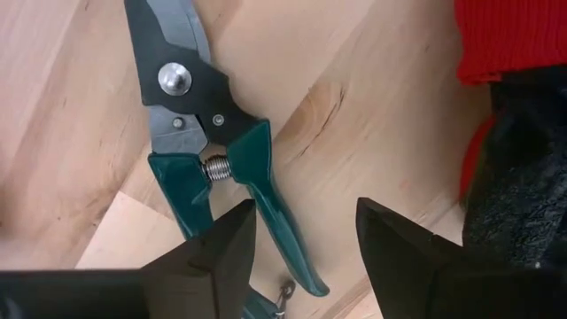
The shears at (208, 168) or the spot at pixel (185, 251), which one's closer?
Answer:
the spot at pixel (185, 251)
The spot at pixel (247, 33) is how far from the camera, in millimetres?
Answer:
~113 millimetres
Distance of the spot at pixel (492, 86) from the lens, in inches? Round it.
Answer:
~4 inches
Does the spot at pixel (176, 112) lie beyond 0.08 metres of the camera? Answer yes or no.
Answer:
yes
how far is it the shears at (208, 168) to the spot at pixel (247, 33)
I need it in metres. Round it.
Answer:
~0.06 metres
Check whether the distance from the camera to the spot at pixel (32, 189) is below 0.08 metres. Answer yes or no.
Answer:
no
